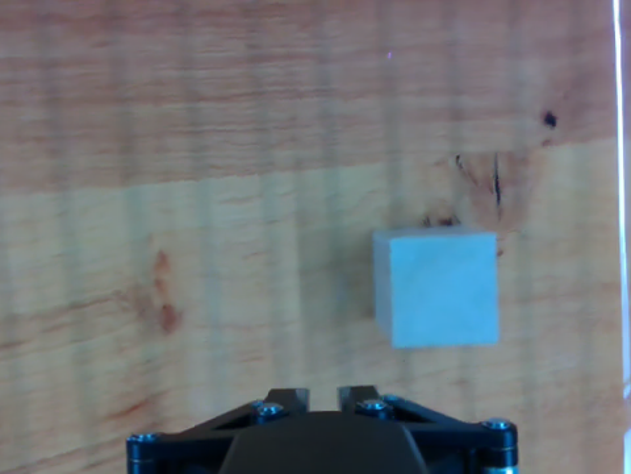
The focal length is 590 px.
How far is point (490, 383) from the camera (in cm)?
39.2
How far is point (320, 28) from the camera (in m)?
0.359
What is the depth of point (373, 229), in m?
0.375
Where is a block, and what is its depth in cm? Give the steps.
Position in the image: (435, 290)
Edge pixels: (375, 288), (496, 285)
Size in pixels = sqrt((496 - 375)**2 + (288 - 285)**2) = 121 px
Actual size ~ 6.9 cm
Depth = focal length * actual size / size in pixels = 590 * 6.9 / 121 = 33.6 cm
